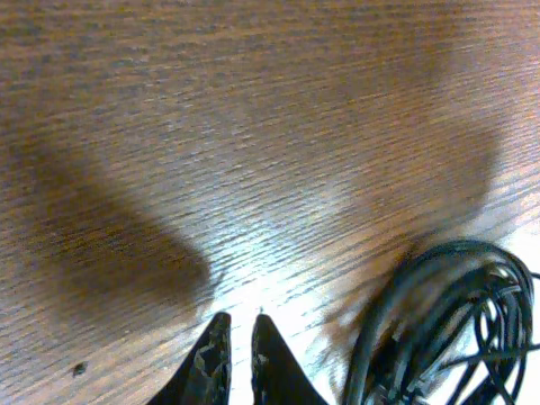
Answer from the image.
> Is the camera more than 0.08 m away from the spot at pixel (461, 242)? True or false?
True
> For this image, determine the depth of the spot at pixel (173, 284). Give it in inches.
3.7 in
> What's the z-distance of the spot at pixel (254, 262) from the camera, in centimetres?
10.6 cm
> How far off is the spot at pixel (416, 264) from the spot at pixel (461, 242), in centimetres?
3.2 cm
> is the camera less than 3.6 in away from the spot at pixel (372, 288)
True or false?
False
